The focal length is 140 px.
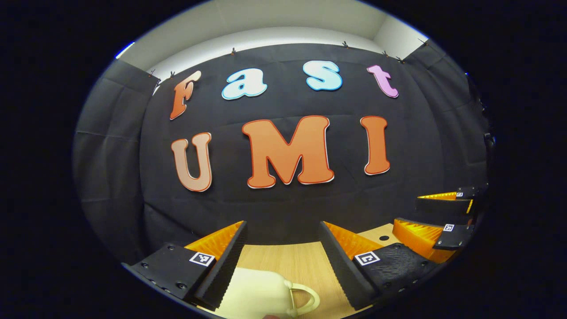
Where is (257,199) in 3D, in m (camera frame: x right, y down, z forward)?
(-0.111, 0.187, 0.606)

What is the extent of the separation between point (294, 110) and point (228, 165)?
1.319ft

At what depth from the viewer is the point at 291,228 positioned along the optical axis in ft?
1.980

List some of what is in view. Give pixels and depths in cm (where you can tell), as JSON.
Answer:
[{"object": "cream hard-shell suitcase", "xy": [254, 290]}, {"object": "looped handle", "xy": [306, 297]}, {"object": "wooden table", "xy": [305, 261], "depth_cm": 52.6}]

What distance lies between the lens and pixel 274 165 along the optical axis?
0.582 metres

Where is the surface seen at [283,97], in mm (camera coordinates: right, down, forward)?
(4, -323, 562)

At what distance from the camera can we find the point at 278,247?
64.1 centimetres

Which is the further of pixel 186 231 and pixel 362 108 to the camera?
pixel 186 231

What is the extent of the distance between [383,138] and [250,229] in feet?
2.658

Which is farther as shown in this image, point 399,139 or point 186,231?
point 186,231

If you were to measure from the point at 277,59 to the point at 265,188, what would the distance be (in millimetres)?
735

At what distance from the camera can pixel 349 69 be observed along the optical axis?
521mm

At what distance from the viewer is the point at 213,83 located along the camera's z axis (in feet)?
1.937

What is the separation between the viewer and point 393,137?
20.93 inches

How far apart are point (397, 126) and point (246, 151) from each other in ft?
2.486

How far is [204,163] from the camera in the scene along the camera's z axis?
2.026ft

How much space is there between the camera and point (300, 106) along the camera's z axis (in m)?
0.560
